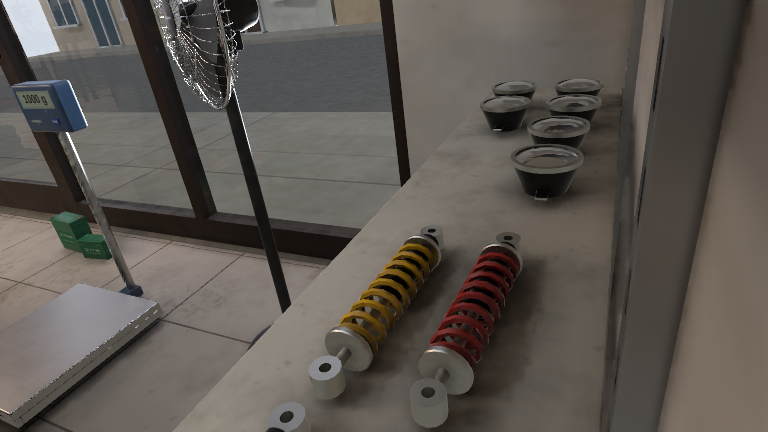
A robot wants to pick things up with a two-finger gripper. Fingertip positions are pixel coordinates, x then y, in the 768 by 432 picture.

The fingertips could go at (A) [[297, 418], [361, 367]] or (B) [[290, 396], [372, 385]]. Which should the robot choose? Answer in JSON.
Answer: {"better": "B", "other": "blocked"}

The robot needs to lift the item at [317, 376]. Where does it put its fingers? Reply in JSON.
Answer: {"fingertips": [[303, 383], [360, 395]]}

